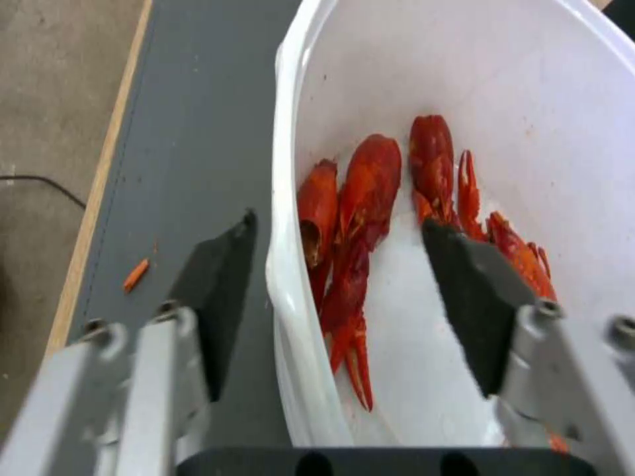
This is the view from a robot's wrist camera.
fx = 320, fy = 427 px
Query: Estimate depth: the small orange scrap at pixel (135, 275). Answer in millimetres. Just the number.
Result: 132
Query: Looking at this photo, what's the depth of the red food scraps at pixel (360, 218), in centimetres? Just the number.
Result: 16.4
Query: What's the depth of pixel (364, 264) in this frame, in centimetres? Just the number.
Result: 16.1
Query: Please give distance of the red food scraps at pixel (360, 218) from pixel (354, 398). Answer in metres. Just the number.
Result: 0.066
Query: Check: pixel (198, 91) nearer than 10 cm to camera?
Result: No.
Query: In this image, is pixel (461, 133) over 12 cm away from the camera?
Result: Yes.
